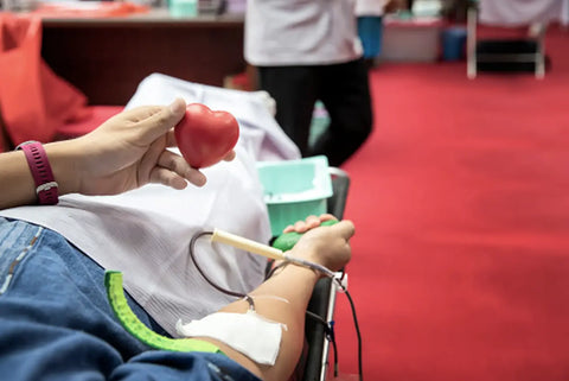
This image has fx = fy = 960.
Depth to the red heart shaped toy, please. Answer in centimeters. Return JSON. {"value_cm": 113.1}
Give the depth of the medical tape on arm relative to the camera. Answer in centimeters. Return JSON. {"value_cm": 98.4}
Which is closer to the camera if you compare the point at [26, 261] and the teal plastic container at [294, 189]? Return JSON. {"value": "point at [26, 261]"}
